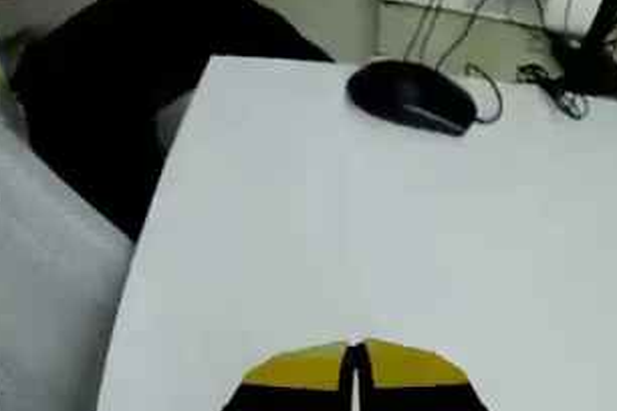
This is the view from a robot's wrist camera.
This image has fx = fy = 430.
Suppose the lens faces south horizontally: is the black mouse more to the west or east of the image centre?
West.
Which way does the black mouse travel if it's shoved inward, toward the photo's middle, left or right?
Left.
